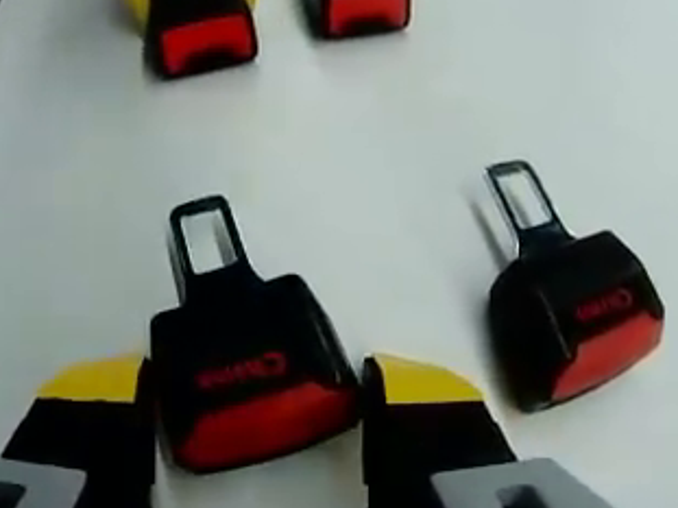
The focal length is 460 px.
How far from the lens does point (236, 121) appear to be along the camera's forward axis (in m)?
0.190

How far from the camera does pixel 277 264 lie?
0.156 metres

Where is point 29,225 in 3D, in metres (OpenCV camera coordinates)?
(-0.124, -0.007, 0.157)

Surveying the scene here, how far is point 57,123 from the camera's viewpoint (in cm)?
18.7

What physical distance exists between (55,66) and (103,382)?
21.3cm

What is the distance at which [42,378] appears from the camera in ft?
0.418

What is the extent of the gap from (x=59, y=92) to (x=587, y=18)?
0.333 metres

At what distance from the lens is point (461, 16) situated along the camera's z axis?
240 millimetres

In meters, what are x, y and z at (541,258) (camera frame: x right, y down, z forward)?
(0.063, 0.004, 0.135)

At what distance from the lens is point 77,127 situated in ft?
0.608

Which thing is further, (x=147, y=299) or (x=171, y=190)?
(x=171, y=190)

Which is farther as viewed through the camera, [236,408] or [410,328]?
[410,328]

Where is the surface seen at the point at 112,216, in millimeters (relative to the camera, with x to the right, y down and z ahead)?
(-86, -12, 162)

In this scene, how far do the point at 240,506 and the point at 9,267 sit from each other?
124 millimetres

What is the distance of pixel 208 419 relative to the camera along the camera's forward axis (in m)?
0.101

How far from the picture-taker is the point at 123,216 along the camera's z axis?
0.162 m

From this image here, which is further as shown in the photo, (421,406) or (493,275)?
(493,275)

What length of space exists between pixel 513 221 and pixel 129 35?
8.87 inches

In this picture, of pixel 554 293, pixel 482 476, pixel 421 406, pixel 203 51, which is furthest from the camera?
pixel 203 51

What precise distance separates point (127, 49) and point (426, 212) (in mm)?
184

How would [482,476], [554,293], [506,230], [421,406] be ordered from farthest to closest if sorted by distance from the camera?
[506,230] > [554,293] > [421,406] > [482,476]

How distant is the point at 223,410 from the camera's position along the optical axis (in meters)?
0.102

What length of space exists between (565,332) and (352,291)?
0.070m
